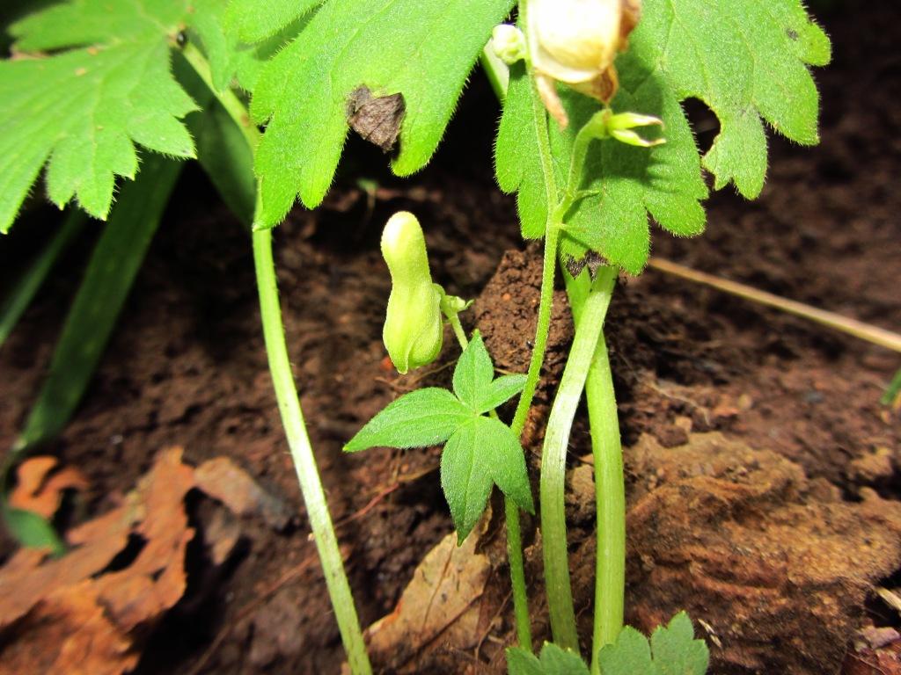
> How far does the green flower bud at x=409, y=295 extend at its longest (cm)?
About 1.9 centimetres
> Looking at this photo, is the green leaf at x=100, y=299 or the green flower bud at x=409, y=295 farther from where the picture was taken?
The green leaf
> Width across the green flower bud at x=409, y=295, please. Answer in cm.
About 0.6 centimetres
